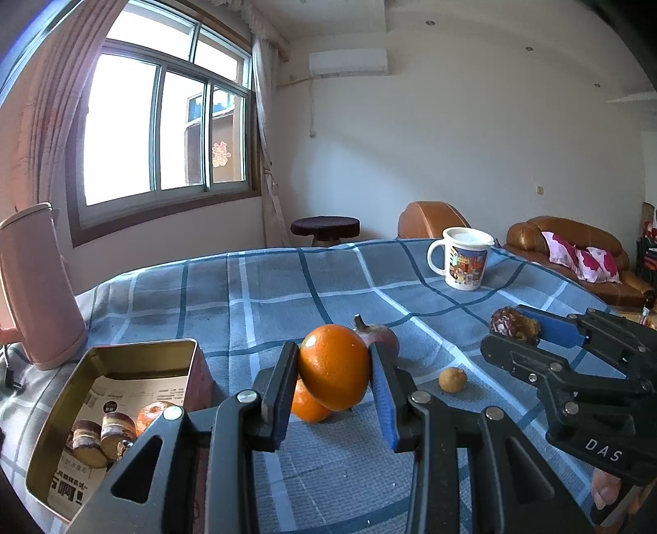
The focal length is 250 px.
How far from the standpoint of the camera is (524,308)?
0.131m

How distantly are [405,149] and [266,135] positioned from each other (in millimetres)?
1339

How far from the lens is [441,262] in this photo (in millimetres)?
467

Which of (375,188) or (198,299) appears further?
(375,188)

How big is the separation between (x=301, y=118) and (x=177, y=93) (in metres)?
1.397

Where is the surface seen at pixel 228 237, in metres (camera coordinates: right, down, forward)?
(-0.812, -0.366, 1.871)

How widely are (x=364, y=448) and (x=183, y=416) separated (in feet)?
0.468

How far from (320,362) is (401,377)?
33 millimetres

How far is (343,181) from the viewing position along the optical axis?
239.7 centimetres

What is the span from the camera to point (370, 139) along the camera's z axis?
2165 millimetres

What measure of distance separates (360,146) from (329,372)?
2546 millimetres

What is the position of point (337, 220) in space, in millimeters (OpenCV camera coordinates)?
(60, -565, 2243)

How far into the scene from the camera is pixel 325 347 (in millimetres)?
104

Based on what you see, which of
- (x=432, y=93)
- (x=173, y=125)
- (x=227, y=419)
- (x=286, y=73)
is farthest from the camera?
(x=286, y=73)

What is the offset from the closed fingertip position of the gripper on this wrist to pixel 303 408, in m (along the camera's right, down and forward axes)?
(-0.020, 0.059, 0.042)

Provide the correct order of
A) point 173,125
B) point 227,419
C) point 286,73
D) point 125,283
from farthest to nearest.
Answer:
point 286,73
point 173,125
point 125,283
point 227,419

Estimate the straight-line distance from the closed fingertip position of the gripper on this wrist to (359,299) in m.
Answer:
0.258

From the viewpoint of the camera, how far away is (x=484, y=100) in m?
1.702

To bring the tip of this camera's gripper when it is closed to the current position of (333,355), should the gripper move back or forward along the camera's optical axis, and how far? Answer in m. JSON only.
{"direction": "back", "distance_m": 0.028}

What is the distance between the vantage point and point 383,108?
6.581ft

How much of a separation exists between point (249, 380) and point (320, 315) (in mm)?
146

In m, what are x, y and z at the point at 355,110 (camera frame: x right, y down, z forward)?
(0.248, -1.708, 2.071)

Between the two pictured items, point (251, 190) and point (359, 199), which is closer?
point (251, 190)

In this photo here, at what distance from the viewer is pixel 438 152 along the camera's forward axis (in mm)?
2066

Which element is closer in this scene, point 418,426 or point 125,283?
point 418,426

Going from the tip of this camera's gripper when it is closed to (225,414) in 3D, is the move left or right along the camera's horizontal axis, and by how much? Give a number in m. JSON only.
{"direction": "left", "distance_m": 0.032}

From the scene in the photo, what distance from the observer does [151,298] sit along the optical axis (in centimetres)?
32.9
